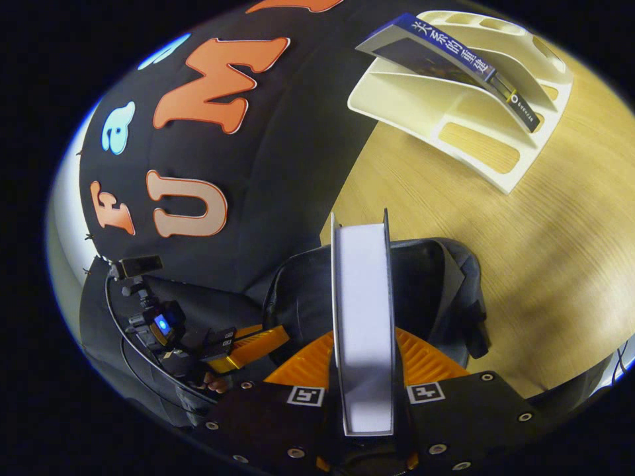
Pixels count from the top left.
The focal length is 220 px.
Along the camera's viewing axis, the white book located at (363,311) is 11.5cm out.
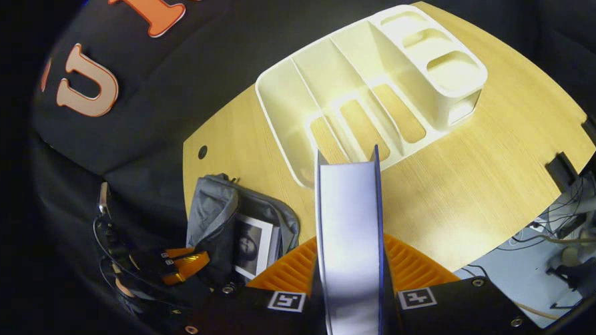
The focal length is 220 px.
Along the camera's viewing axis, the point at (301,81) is 37.9cm out.
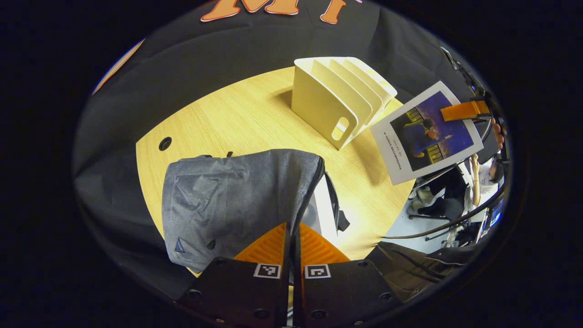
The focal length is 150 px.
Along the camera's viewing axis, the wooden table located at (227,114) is 41.2cm out.
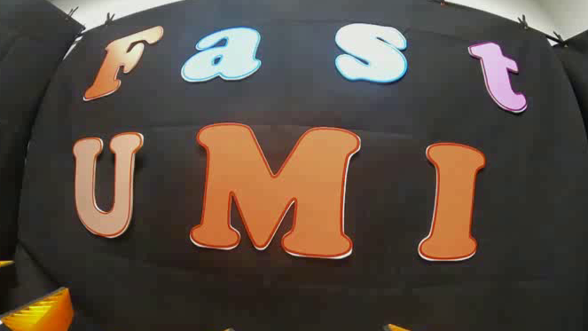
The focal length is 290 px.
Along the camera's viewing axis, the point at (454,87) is 61.0cm out.
